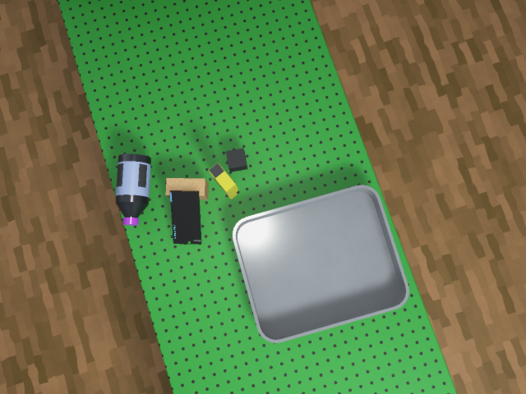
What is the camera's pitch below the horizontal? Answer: About 81 deg.
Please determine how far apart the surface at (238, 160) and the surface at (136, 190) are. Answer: About 0.209 meters.
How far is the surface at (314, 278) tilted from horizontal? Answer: About 0 deg.
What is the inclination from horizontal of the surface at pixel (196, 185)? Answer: About 0 deg.
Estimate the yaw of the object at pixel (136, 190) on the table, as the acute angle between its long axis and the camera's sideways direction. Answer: About 89 deg.
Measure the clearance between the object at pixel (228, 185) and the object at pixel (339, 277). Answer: About 0.053 meters.
